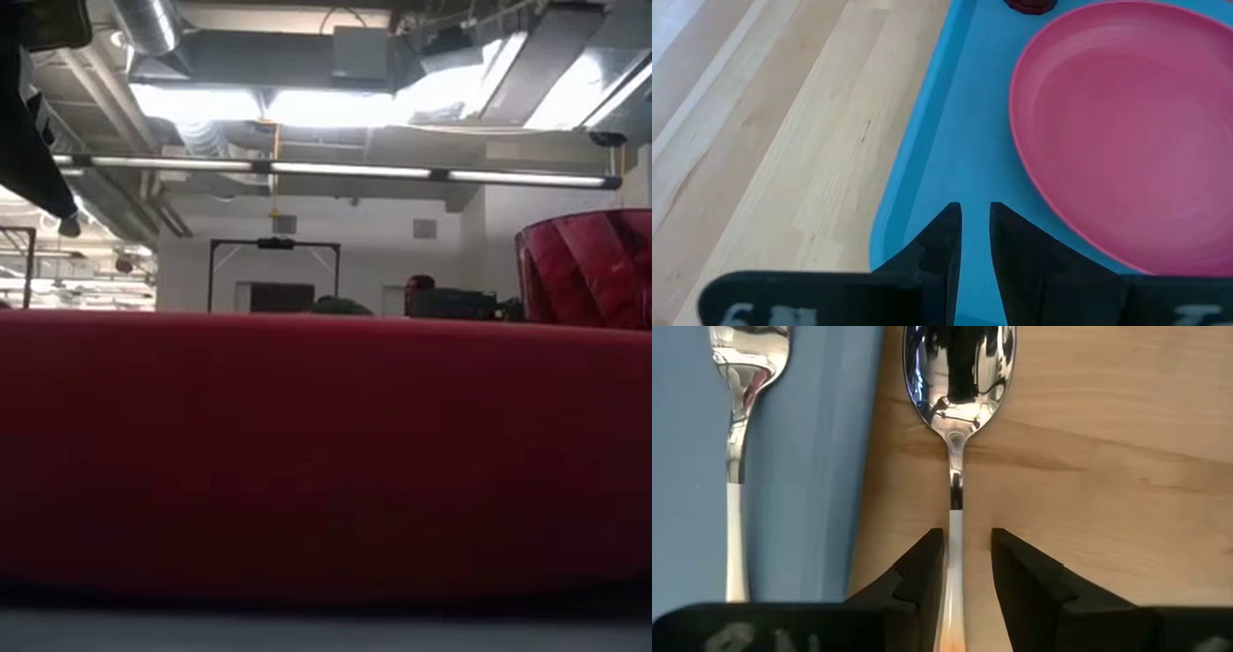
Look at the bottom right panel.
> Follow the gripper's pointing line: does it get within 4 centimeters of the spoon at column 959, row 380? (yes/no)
No
